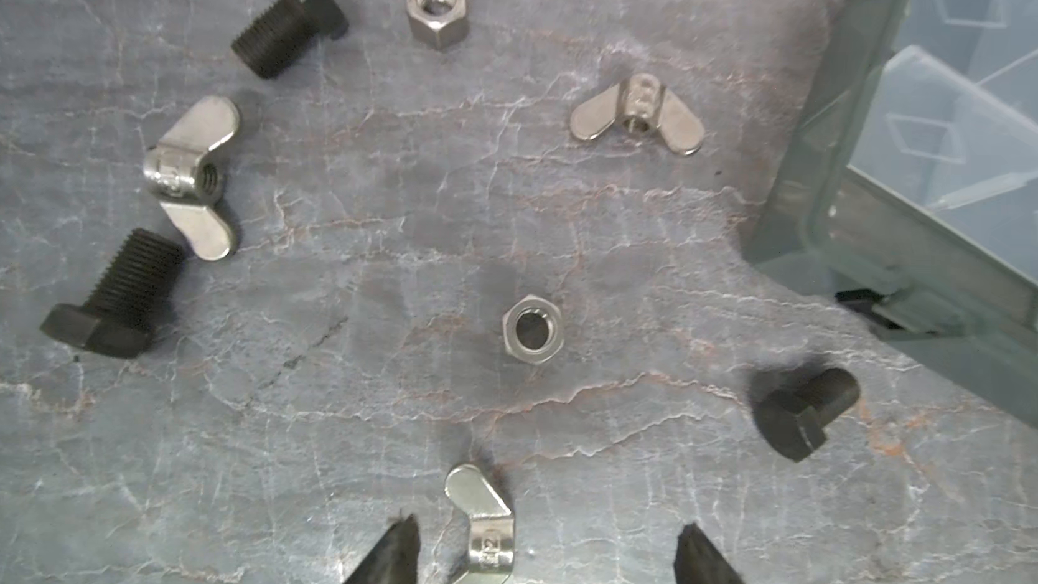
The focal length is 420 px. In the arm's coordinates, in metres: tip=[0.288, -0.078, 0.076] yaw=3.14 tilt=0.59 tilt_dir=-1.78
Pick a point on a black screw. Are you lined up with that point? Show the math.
Black screw: pixel (107, 326)
Where the gripper would land: (516, 464)
Gap right in the image: about -0.135 m
Gap up in the image: about 0.050 m
Image right, in the arm's axes = (cos(yaw), sin(yaw)) = (cos(3.14), sin(3.14)) = (-1.000, 0.002)
Image up, in the arm's axes = (-sin(yaw), cos(yaw)) = (-0.002, -1.000)
Move = gap right * image right + gap up * image up = -0.135 * (-1.000, 0.002) + 0.050 * (-0.002, -1.000) = (0.135, -0.050) m
Target = tip + move = (0.288, -0.078) + (0.135, -0.050) = (0.423, -0.128) m
Distance to move = sqrt(0.135^2 + (-0.050)^2) = 0.144 m
Lined up (within 0.02 m)? 0.144 >= 0.02, so no
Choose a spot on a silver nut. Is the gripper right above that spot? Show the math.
Silver nut: pixel (534, 315)
Where the gripper would land: (516, 464)
Gap right in the image: about 0.007 m
Gap up in the image: about 0.055 m
Image right, in the arm's axes = (cos(yaw), sin(yaw)) = (cos(3.14), sin(3.14)) = (-1.000, 0.002)
Image up, in the arm's axes = (-sin(yaw), cos(yaw)) = (-0.002, -1.000)
Move = gap right * image right + gap up * image up = 0.007 * (-1.000, 0.002) + 0.055 * (-0.002, -1.000) = (-0.007, -0.055) m
Target = tip + move = (0.288, -0.078) + (-0.007, -0.055) = (0.281, -0.133) m
Distance to move = sqrt((-0.007)^2 + (-0.055)^2) = 0.055 m
Lined up (within 0.02 m)? 0.055 >= 0.02, so no
